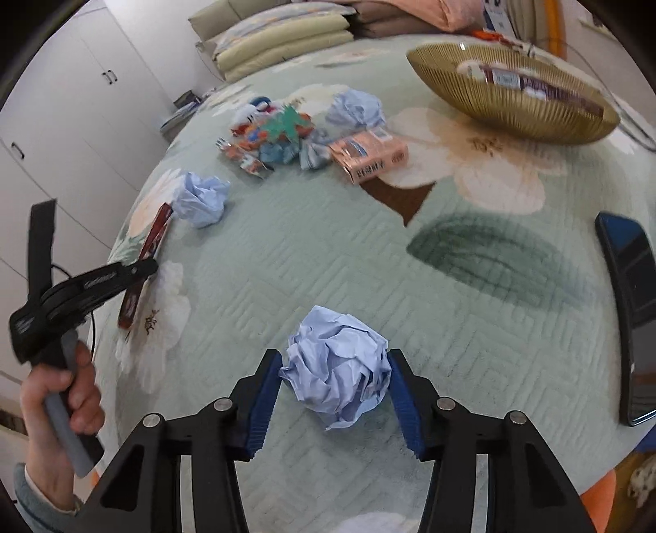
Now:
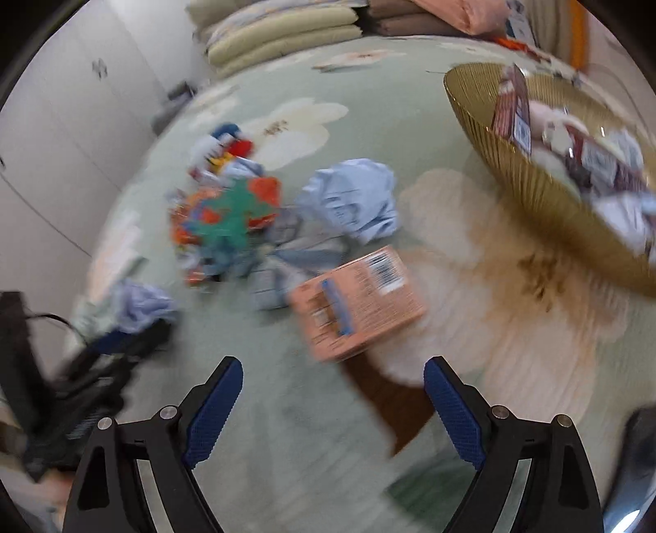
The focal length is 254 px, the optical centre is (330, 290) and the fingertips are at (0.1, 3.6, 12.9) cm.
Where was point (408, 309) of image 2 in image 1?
[398, 144]
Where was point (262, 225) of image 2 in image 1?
[304, 132]
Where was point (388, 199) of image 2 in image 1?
[379, 109]
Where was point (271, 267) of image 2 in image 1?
[312, 148]
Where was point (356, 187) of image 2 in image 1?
[360, 99]
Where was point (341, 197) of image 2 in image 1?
[352, 104]
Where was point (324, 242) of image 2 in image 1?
[343, 135]
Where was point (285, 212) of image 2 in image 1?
[317, 130]
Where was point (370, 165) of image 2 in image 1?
[367, 94]
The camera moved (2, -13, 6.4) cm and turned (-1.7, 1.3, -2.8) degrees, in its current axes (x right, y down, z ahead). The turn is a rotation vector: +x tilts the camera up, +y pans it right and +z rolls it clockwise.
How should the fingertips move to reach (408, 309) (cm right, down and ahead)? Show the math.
In image 1: (398, 144)
Lens distortion: too large to triangulate
Depth by eye ≈ 11.2 cm
Right of the camera ≈ 3.6 cm
Down from the camera ≈ 0.9 cm
From the fingertips = (right, down, depth) - fingertips = (3.6, 0.9, 11.2) - (0.1, 3.6, 12.9) = (3.5, -2.7, -1.7) cm
Would the fingertips close on that exact spot? no
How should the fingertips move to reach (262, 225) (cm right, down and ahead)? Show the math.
In image 1: (304, 132)
Lens distortion: too large to triangulate
Depth by eye ≈ 15.4 cm
Right of the camera ≈ -4.3 cm
Down from the camera ≈ -4.1 cm
From the fingertips = (right, down, depth) - fingertips = (-4.3, -4.1, 15.4) - (0.1, 3.6, 12.9) = (-4.4, -7.7, 2.5) cm
Would the fingertips close on that exact spot? no
